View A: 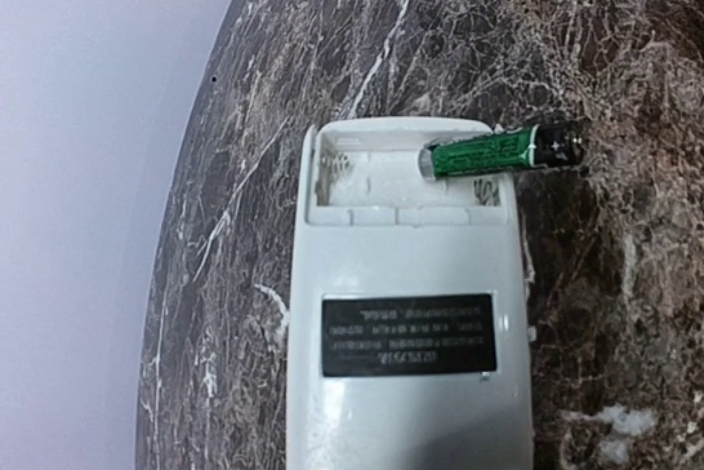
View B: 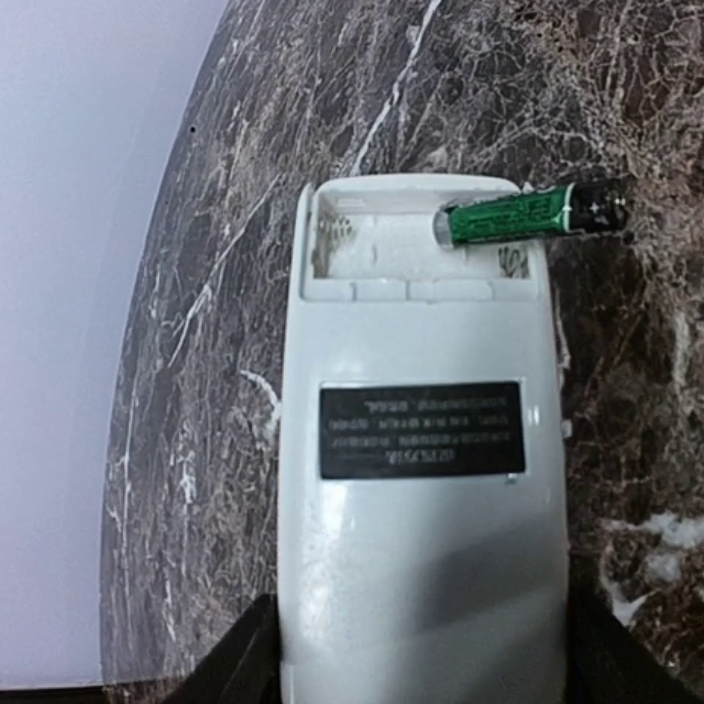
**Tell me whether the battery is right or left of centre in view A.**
right

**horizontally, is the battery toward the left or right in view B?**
right

